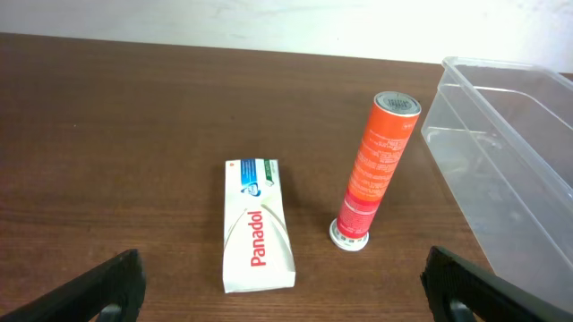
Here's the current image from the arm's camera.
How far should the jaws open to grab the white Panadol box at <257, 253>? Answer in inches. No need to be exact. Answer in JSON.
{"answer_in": 2}

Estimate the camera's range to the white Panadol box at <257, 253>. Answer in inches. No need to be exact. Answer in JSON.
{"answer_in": 8}

